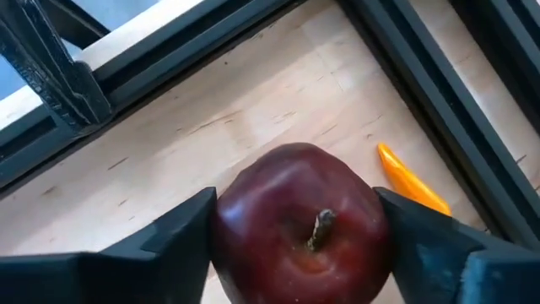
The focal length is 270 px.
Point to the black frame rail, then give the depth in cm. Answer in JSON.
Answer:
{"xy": [423, 76], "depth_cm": 14.0}

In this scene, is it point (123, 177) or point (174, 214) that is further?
point (123, 177)

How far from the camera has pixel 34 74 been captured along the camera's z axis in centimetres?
11.0

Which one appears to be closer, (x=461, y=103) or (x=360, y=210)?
(x=360, y=210)

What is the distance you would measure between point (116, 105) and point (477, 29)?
19.1 centimetres

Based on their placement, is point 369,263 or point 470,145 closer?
point 369,263

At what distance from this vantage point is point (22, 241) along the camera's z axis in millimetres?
144

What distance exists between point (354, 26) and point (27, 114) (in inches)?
6.77

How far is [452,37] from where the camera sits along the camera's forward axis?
153mm

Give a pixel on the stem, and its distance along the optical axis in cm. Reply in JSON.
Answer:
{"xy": [321, 227], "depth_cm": 7.8}

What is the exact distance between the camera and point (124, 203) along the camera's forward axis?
0.147m

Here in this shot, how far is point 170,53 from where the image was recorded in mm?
134

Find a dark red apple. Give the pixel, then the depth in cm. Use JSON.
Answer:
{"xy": [294, 224], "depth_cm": 8.0}

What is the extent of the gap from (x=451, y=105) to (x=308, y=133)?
0.245 ft

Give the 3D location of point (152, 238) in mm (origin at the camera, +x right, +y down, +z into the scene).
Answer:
(-30, 20, 65)

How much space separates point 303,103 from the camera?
152 mm

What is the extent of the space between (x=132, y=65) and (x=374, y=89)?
126 millimetres

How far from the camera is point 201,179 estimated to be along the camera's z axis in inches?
5.87

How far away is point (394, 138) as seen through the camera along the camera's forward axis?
0.154m

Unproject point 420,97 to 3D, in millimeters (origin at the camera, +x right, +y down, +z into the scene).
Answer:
(76, -30, 144)
